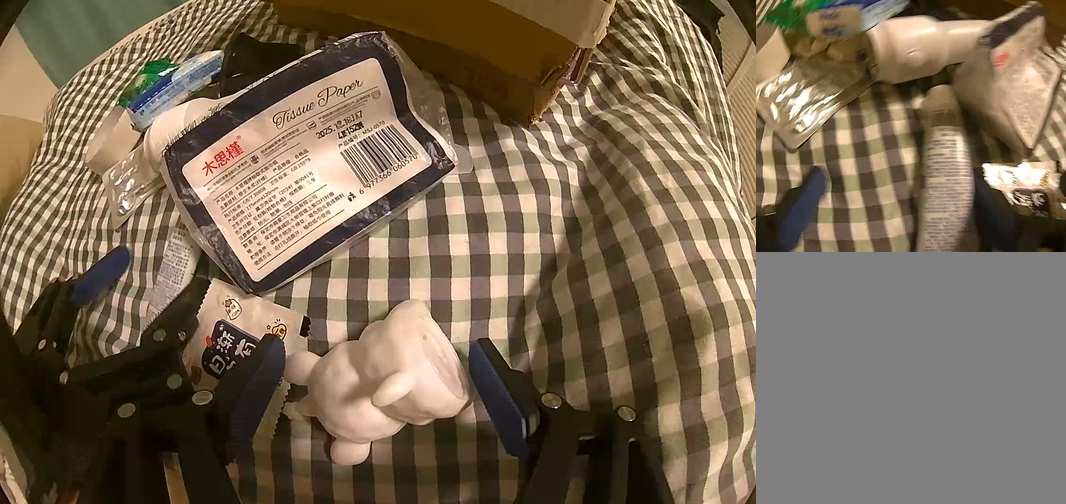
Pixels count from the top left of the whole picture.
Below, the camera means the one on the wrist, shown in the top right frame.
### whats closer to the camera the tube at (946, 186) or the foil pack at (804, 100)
the tube

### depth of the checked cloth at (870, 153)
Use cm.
12 centimetres

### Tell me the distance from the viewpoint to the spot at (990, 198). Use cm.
9 centimetres

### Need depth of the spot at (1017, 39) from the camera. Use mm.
117 millimetres

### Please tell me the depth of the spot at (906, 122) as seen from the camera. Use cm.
13 centimetres

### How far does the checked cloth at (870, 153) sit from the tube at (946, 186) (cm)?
5 centimetres

